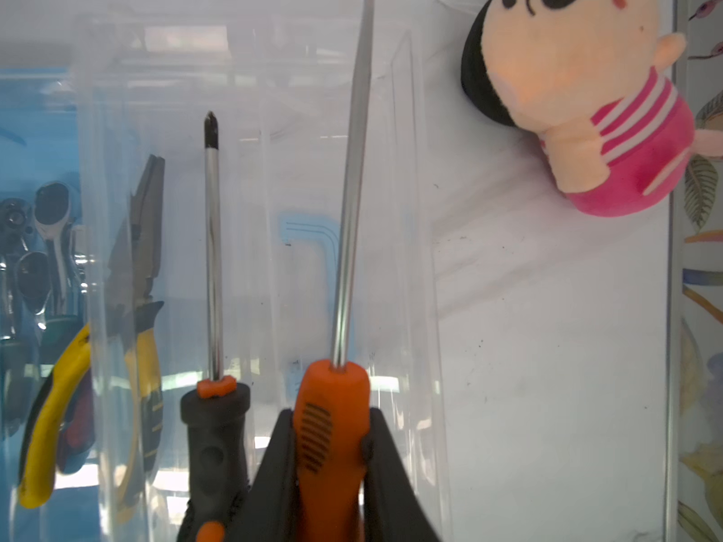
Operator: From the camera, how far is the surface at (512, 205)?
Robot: Approximately 10.7 inches.
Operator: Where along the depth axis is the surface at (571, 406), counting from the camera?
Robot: Approximately 11.3 inches.
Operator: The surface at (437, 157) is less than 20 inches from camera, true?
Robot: Yes.
